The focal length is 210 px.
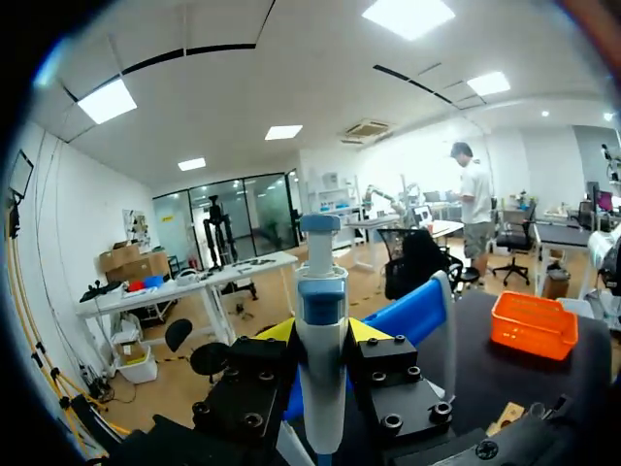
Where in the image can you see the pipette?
(321, 291)

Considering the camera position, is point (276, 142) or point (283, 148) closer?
point (276, 142)

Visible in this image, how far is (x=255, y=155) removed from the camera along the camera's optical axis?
4400 millimetres

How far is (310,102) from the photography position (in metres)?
2.382

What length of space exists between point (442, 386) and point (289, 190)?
5.990 metres

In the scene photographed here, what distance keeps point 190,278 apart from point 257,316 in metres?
1.151

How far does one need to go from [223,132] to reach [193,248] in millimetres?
3430

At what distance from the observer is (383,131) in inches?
150.65

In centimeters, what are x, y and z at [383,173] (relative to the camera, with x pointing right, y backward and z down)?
(177.1, -538.1, -196.7)

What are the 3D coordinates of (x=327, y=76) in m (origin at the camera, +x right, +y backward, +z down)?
(0.076, -1.770, -1.894)

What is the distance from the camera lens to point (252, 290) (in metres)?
2.834

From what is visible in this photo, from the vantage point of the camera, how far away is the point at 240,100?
1940 mm

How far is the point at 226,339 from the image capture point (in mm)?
1681

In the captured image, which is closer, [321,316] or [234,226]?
[321,316]

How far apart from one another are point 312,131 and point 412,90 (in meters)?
2.054

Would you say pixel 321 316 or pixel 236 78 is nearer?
pixel 321 316

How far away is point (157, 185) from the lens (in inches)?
163.60

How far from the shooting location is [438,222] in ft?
7.213
